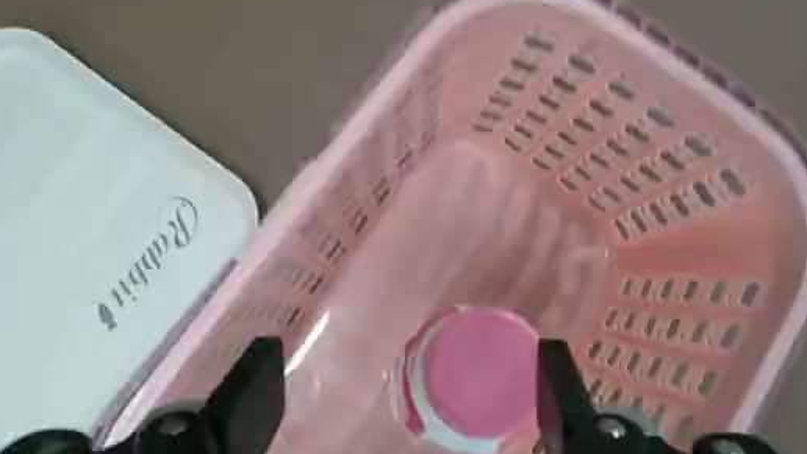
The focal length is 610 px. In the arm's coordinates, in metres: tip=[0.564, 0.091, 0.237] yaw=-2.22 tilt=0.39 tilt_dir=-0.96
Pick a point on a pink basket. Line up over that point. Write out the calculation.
Pink basket: pixel (548, 163)
Where the gripper would land: (393, 335)
Offset right in the image: about 0.094 m
Offset up in the image: about 0.104 m
Image right, in the arm's axes = (cos(yaw), sin(yaw)) = (cos(-2.22), sin(-2.22)) = (-0.605, -0.797)
Image up, in the arm's axes = (-sin(yaw), cos(yaw)) = (0.797, -0.605)
Move = offset right * image right + offset up * image up = 0.094 * (-0.605, -0.797) + 0.104 * (0.797, -0.605) = (0.026, -0.138) m
Goal = tip + move = (0.564, 0.091) + (0.026, -0.138) = (0.590, -0.047) m
Distance to move = sqrt(0.026^2 + (-0.138)^2) = 0.140 m
Already lined up (within 0.02 m)? 0.140 >= 0.02, so no
